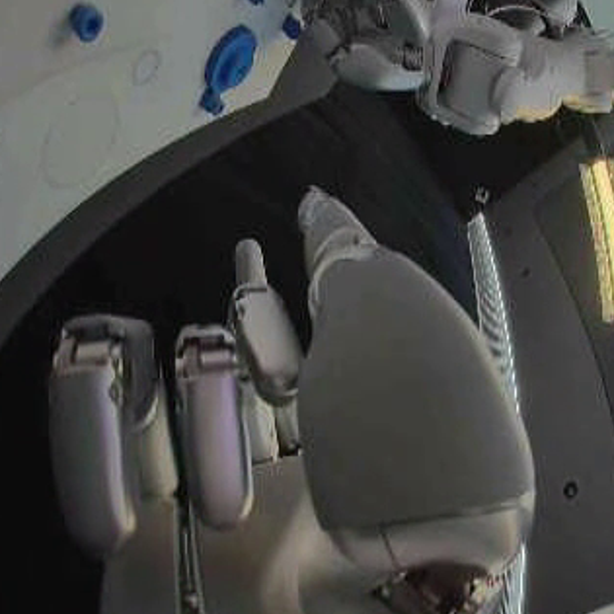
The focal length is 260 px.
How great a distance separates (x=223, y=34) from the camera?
0.595 feet

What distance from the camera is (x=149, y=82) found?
0.155m

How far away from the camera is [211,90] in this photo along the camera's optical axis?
22.5cm

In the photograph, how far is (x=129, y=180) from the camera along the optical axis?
0.237 metres

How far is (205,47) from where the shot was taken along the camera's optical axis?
178 millimetres

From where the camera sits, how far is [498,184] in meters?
1.982

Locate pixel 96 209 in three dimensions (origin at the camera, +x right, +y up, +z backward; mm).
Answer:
(-212, 76, -209)

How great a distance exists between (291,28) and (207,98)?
0.122 meters

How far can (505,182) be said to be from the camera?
76.71 inches

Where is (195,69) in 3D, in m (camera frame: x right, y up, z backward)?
(-0.104, 0.173, -0.191)

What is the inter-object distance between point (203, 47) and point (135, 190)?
6.08 inches

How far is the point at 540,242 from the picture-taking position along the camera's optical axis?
1.438 m

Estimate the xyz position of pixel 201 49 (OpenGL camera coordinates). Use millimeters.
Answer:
(-95, 178, -177)

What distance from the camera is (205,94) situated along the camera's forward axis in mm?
228
